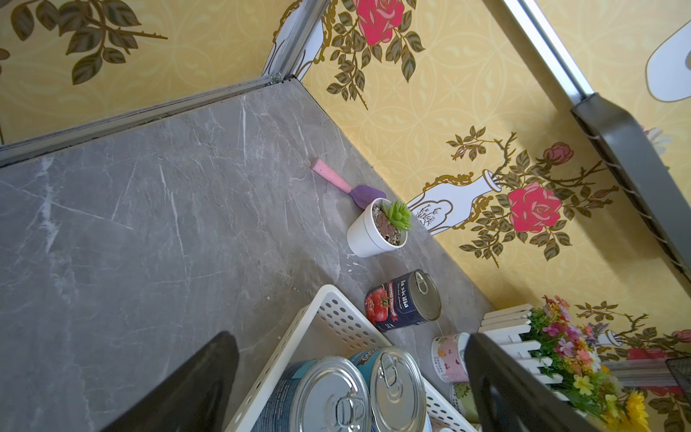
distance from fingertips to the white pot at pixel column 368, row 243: 336 mm
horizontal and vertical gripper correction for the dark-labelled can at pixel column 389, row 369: right: 48 mm and down: 185 mm
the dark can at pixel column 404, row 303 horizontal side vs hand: right
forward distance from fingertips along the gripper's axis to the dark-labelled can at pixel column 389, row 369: 104 mm
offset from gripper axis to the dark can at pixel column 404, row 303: right: 86 mm and down: 194 mm
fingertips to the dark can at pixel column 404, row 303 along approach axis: 202 mm
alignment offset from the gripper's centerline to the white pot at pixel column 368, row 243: right: 38 mm and down: 157 mm
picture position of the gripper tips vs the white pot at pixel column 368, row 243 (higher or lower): lower
